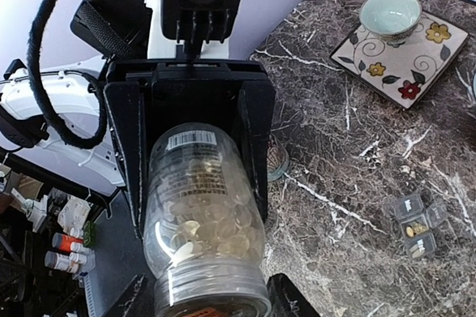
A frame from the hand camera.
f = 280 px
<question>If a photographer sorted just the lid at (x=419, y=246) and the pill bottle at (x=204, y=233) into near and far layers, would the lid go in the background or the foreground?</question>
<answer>the background</answer>
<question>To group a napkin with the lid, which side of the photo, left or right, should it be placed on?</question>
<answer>right</answer>
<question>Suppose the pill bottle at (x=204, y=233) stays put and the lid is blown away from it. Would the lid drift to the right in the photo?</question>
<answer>yes</answer>
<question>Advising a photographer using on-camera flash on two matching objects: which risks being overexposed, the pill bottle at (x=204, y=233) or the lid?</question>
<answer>the pill bottle</answer>
